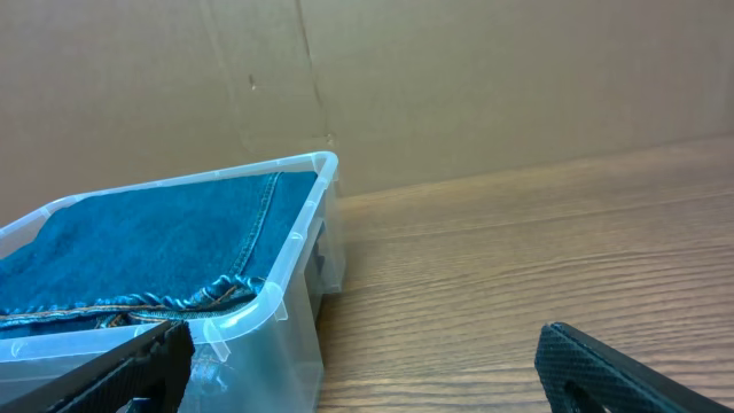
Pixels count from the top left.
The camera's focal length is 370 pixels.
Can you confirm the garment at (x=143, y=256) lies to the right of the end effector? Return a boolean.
False
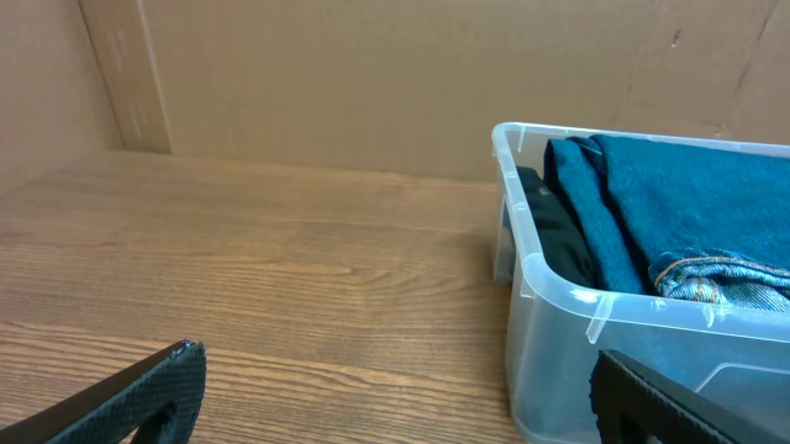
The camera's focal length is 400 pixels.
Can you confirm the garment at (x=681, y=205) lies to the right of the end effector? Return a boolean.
True
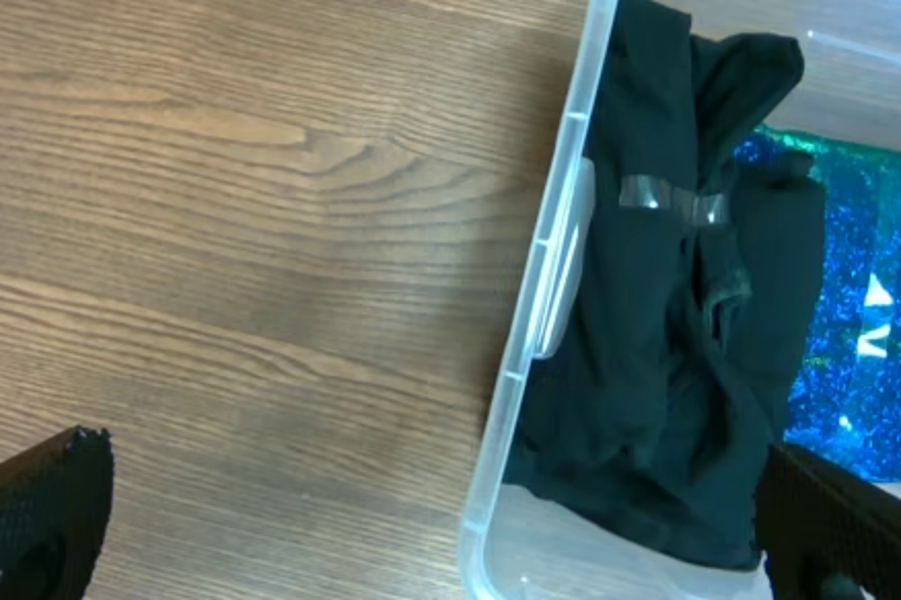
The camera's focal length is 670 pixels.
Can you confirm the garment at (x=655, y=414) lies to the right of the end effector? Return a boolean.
True
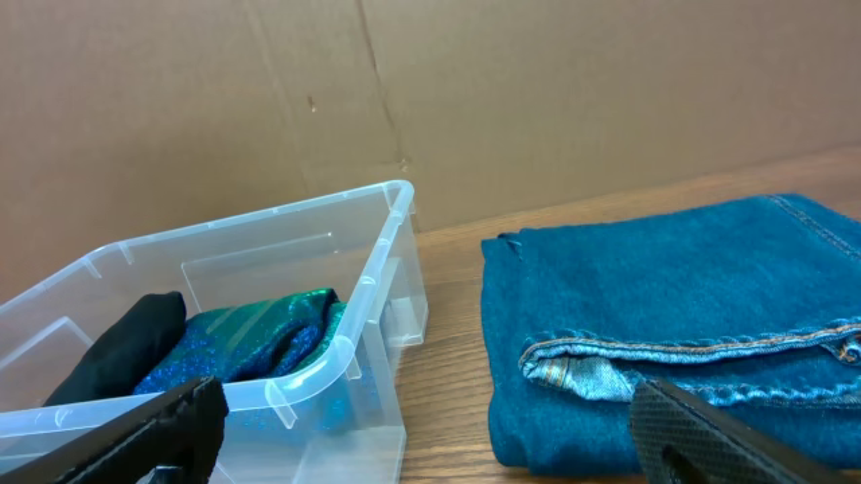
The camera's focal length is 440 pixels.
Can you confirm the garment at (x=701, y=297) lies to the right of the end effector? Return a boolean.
True
